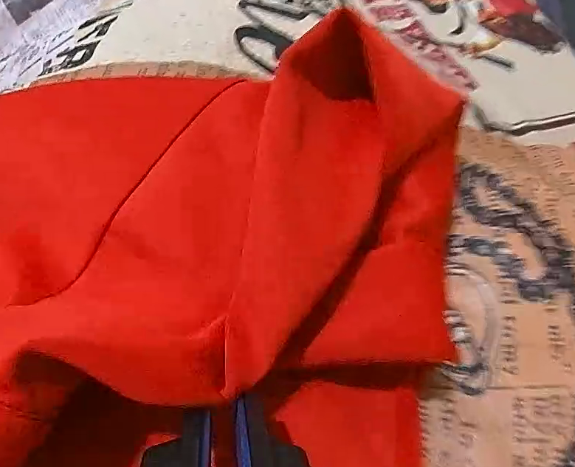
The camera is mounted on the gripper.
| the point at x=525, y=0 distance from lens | 0.38 m |
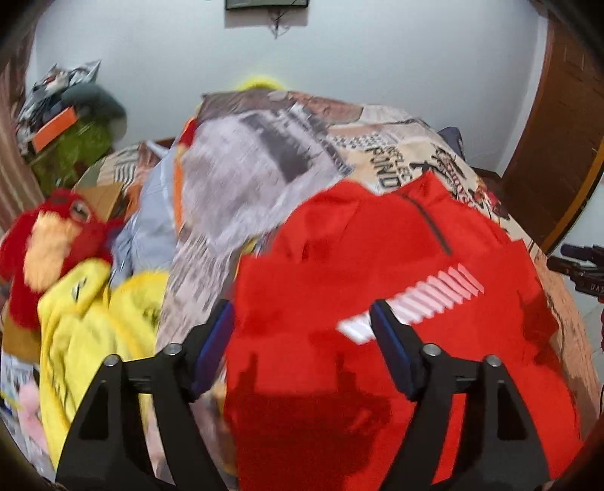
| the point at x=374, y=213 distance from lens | 0.30 m |
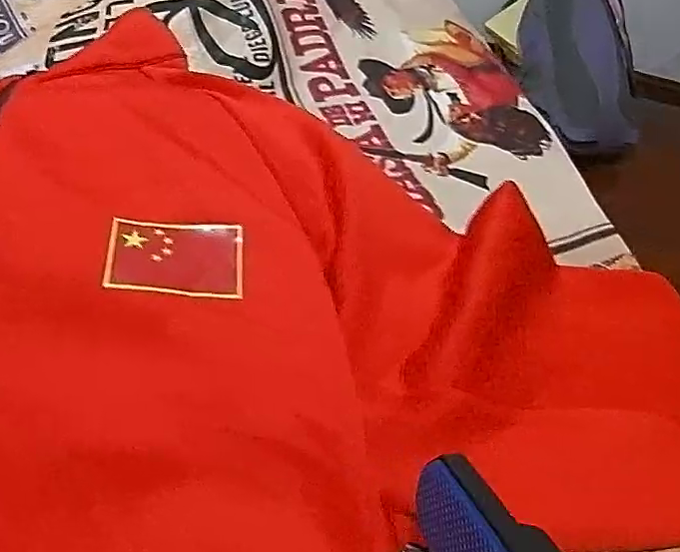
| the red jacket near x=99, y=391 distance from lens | 0.21 m |
